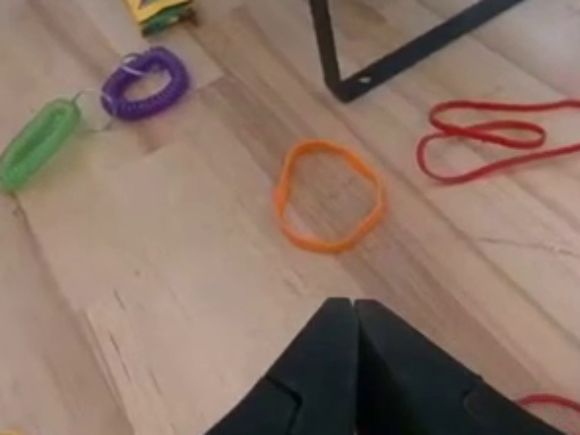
Width of the purple coil @ (130, 111) greater than 9 cm?
Answer:
no
